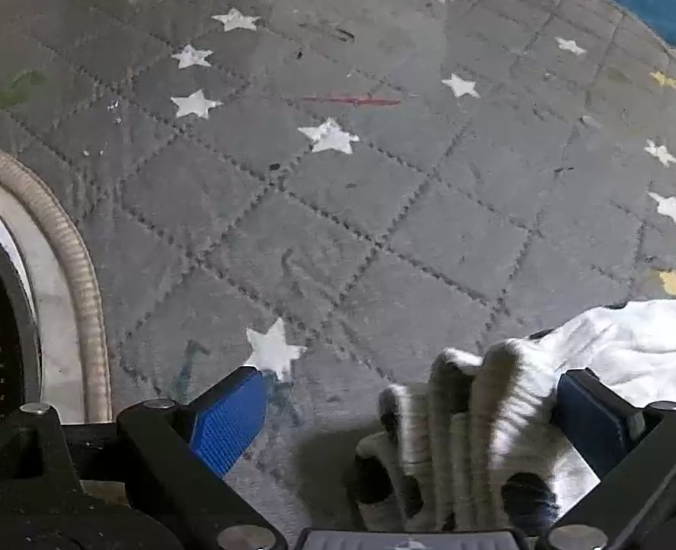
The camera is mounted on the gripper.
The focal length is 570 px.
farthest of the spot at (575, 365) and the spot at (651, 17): the spot at (651, 17)
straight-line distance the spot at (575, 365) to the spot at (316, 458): 87 mm
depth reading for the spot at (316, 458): 178 mm
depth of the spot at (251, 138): 266 mm
